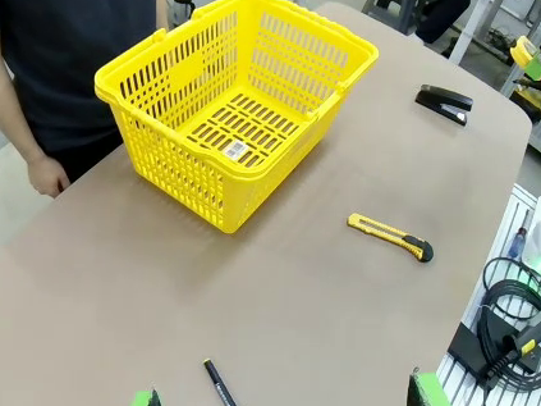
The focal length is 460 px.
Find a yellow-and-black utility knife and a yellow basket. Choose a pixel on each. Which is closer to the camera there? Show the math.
Yellow-and-black utility knife: at (416, 246), depth ≈ 69.1 cm
Yellow basket: at (223, 100), depth ≈ 79.1 cm
Comparison: 69.1 < 79.1
Closer: yellow-and-black utility knife
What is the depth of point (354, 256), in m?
0.680
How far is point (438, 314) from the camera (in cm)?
64.9
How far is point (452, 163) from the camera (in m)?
0.815
